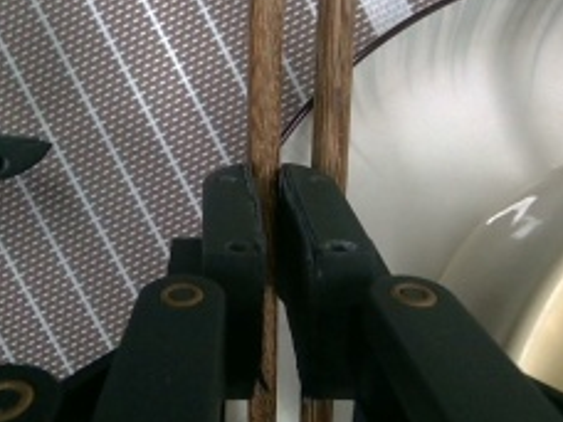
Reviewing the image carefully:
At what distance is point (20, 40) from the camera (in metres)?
0.13

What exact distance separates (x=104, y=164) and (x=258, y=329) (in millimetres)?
80

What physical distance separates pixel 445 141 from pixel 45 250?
10.8 cm

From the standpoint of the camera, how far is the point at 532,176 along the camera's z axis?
0.15 meters

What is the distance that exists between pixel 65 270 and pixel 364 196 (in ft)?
0.27

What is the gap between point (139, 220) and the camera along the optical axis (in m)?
0.14

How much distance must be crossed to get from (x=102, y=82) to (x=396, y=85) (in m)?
0.07

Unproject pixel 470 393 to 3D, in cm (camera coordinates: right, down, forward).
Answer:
(1.8, 1.8, 5.6)

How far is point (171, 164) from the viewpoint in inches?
5.52

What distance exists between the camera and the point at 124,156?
0.454 ft

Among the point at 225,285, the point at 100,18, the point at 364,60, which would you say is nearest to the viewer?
the point at 225,285

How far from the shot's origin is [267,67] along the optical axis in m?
0.09

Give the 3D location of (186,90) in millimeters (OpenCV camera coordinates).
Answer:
(-25, -32, 139)

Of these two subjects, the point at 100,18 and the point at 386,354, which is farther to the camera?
the point at 100,18

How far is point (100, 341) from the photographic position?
14.3 cm

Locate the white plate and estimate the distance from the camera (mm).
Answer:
[490,104], 139 mm

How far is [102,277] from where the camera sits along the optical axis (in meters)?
0.14

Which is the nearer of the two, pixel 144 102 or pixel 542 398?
pixel 542 398
